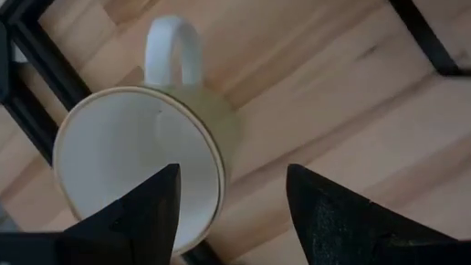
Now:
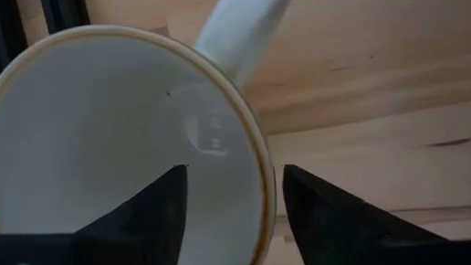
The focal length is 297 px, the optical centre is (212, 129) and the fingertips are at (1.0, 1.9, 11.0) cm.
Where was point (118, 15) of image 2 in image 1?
[104, 74]
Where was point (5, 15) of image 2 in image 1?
[33, 110]
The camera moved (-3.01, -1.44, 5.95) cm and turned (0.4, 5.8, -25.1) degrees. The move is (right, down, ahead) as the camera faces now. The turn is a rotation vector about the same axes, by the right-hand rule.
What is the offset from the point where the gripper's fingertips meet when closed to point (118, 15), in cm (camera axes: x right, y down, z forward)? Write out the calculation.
In image 1: (104, 74)
Lens distortion: small
Without the rotation = (104, 74) rotated by (-0.4, -5.8, 25.1) degrees = (105, 25)
Parallax in x = 105 - 118 = -13 px
Pixels from centre = 105 - 212 = -107 px
Depth = (focal length * move right - pixels from centre * move ahead) / parallax = (297 * (-3.01) - (-107) * 5.95) / (-13) = (-893.97 - (-636.65)) / (-13) = -257.32 / (-13) = 19.8 cm
Right of the camera = (x - centre x) * depth / focal length = (118 - 212) * 19.8 / 297 = -6.3 cm
Down from the camera = (y - centre y) * depth / focal length = (15 - 129) * 19.8 / 297 = -7.6 cm
From the fingertips = (right, down, depth) - fingertips = (-6.3, -7.6, 19.8) - (1.0, 1.9, 11.0) = (-7.3, -9.5, 8.8) cm
Would the fingertips close on that exact spot? no
